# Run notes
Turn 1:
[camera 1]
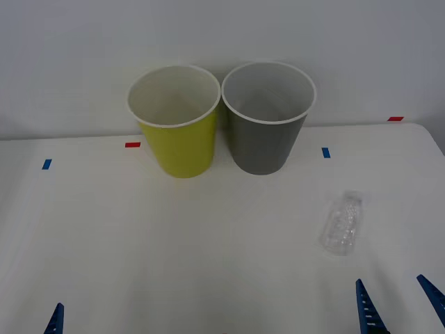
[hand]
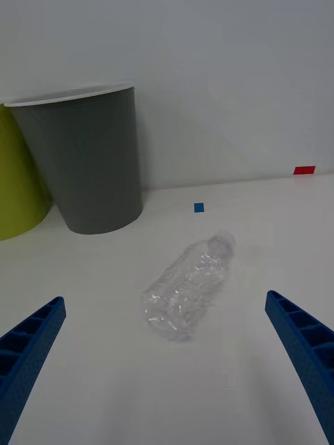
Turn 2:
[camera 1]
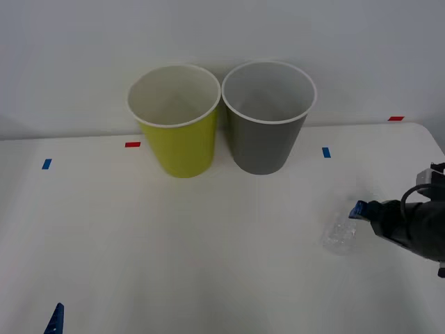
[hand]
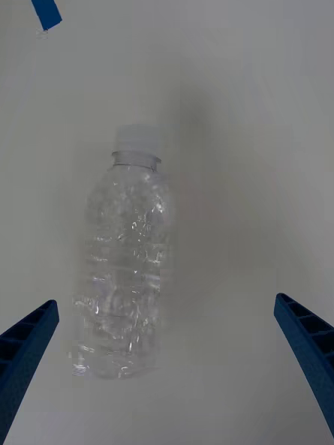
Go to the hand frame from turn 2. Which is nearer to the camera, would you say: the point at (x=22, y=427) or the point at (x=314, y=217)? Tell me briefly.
Closer: the point at (x=314, y=217)
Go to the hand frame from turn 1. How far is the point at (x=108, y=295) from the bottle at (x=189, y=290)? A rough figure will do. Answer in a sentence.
I'd say 106 millimetres.
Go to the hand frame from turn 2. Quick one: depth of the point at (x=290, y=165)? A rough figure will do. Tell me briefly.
About 212 millimetres.
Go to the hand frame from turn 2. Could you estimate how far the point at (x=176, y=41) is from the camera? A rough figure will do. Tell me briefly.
About 231 millimetres from the camera.
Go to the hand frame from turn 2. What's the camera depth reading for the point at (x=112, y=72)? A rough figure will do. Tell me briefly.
About 240 millimetres from the camera.
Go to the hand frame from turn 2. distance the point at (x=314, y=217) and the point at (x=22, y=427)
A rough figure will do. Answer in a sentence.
My estimate is 288 millimetres.
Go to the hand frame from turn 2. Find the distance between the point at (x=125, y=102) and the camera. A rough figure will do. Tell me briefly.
236 millimetres, roughly.
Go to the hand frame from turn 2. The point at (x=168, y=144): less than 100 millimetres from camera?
no
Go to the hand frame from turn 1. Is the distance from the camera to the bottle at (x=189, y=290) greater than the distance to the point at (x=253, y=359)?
yes
